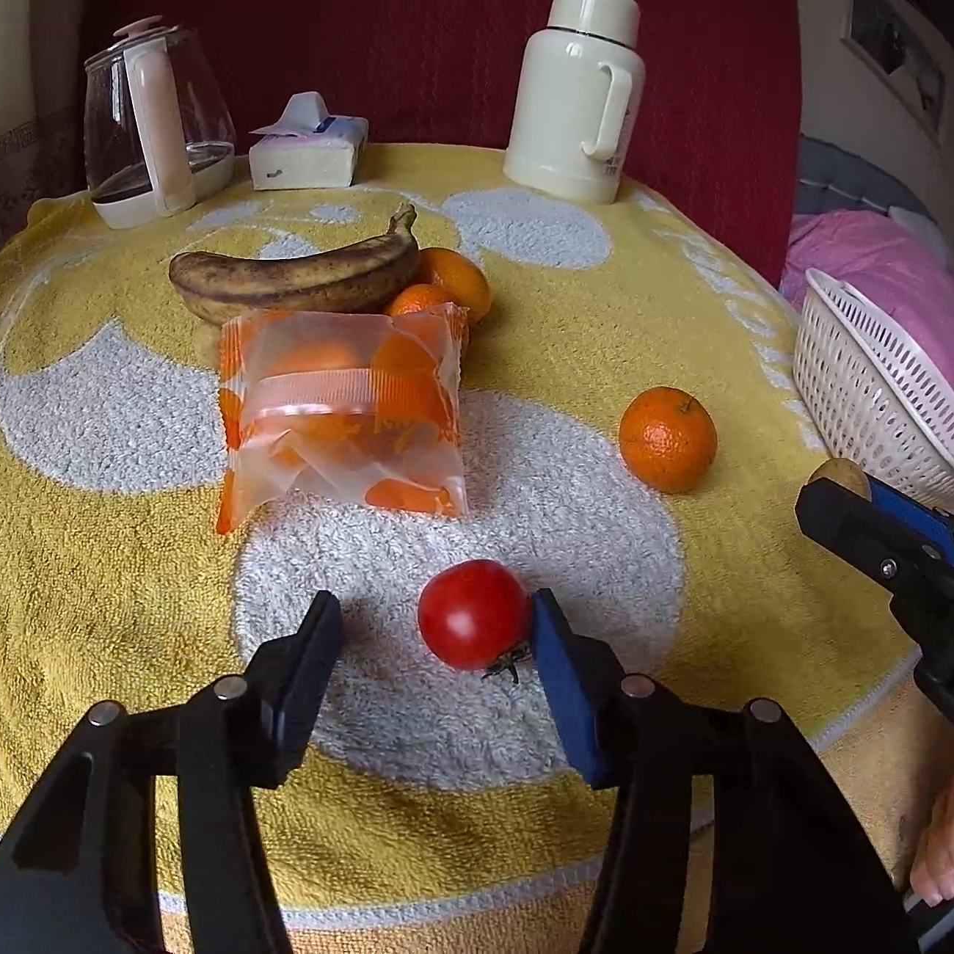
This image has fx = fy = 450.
**To drag a selection box from the center of the banana at pixel (358, 276) to the center of the tomato at pixel (472, 610) in top-origin pixel coordinates, would the y displacement be negative or positive? Answer in JSON.**
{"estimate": "positive"}

**In a top-to-bottom list of what's in the photo, would the tomato at pixel (472, 610) be placed after the banana at pixel (358, 276)? Answer in JSON.**
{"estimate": "yes"}

